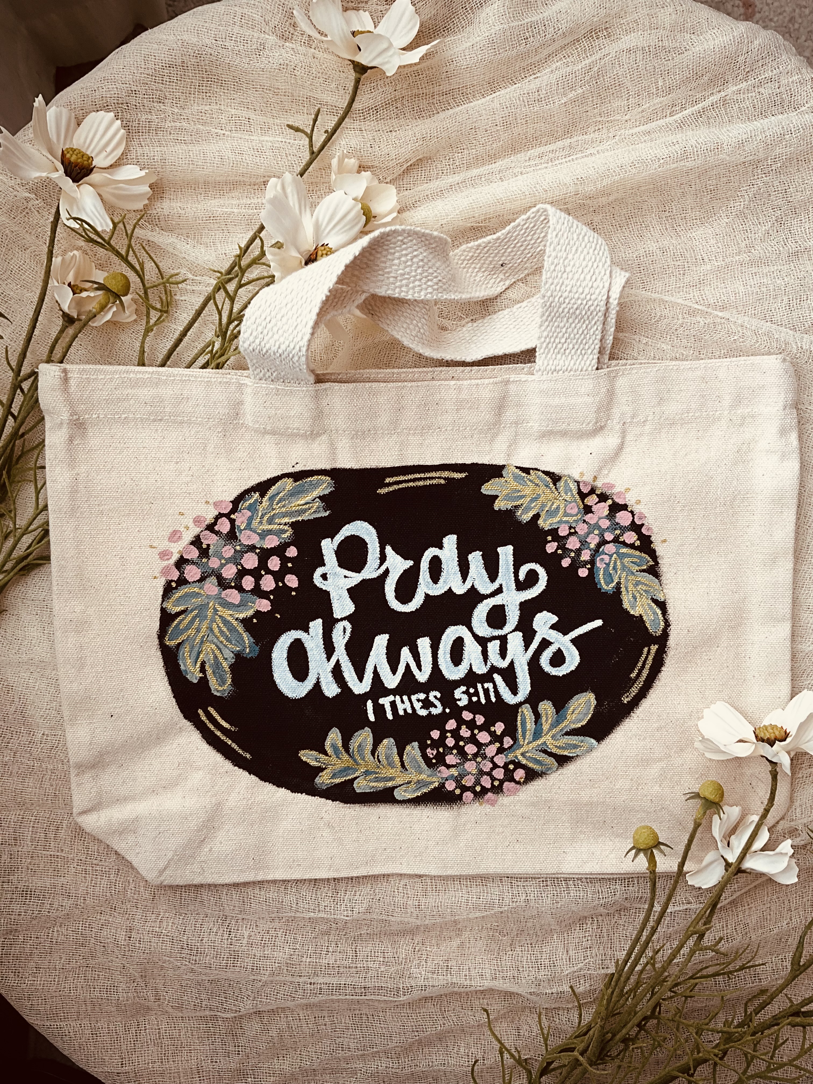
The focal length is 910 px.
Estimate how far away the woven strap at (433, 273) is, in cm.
36.9
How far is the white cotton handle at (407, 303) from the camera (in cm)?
36.9
